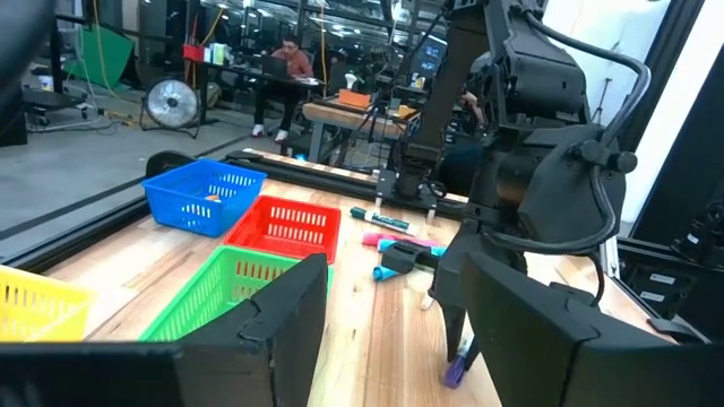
Dragging both straight at the camera, does the pink marker located at (370,237) reach it after the fan located at (170,105)?
no

If I drag the fan located at (170,105) straight away from the pink marker located at (370,237), which way does it move in the image, left or right?
left

Which side of the pink marker located at (370,237) is the fan located at (170,105) on, left or right?
left

